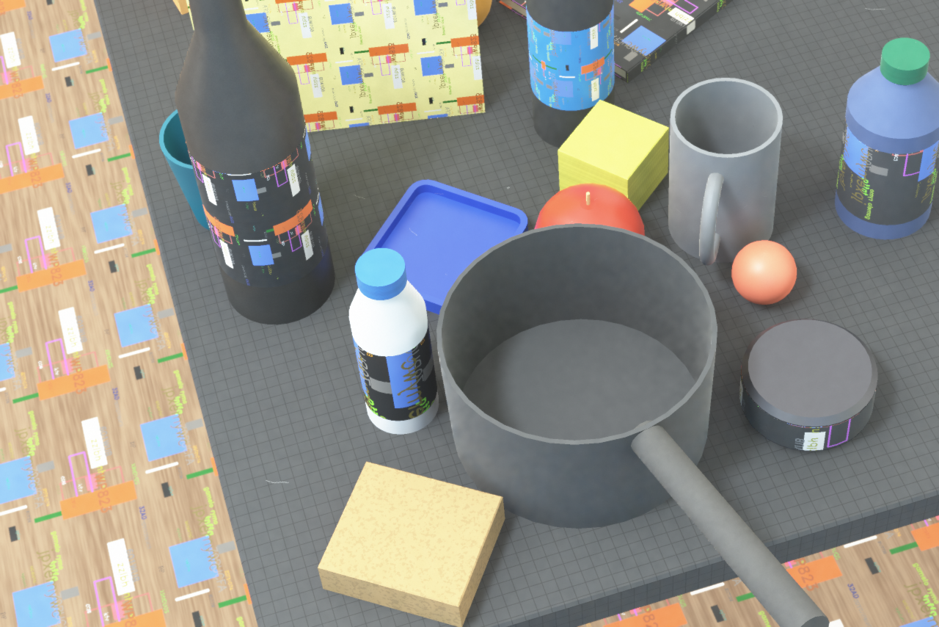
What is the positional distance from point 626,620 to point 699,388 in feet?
3.665

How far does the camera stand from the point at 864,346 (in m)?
1.176

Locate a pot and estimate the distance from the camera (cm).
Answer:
(595, 373), 121.4 cm

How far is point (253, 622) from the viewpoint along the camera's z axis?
7.204 ft

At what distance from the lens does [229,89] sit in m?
1.105

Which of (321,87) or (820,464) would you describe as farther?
(321,87)

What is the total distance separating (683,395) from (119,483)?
4.215 feet

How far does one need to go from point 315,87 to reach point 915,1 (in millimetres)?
466

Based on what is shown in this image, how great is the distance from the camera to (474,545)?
1112 mm

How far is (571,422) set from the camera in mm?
1191

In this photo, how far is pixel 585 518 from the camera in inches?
44.74

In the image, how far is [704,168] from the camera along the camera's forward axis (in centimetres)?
120.2

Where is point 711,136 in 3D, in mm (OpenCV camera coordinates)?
(166, -121, 1273)

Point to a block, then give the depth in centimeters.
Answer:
[615, 153], 127.7 centimeters

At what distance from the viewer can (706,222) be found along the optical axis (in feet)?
3.913

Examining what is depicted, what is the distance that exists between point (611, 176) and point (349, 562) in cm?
33.6

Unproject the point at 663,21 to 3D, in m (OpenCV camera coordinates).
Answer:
(0.147, -0.221, 1.407)

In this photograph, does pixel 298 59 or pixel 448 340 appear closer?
pixel 448 340

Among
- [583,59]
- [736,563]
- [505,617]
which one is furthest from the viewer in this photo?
[583,59]
